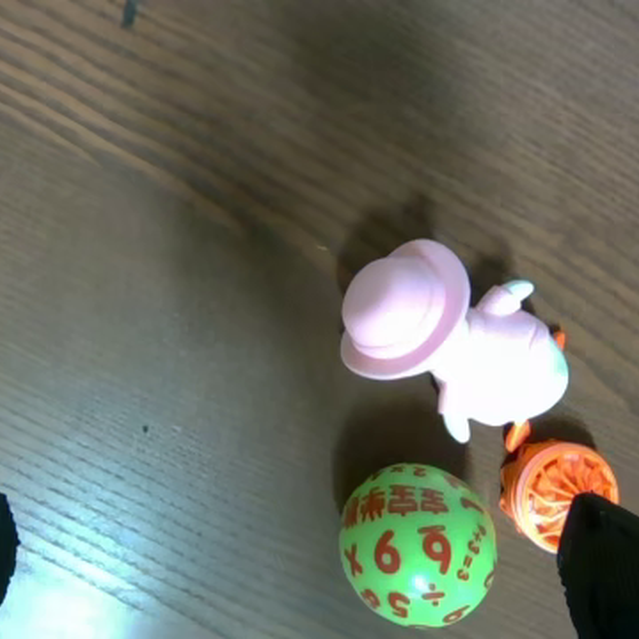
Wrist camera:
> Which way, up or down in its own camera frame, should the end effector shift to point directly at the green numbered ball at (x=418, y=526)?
Down
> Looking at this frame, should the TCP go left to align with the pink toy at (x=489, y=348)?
No
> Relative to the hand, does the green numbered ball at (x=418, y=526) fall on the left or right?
Right
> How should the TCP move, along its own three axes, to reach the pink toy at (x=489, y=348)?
Right: 3.7 inches, down: 1.9 inches and forward: 5.9 inches
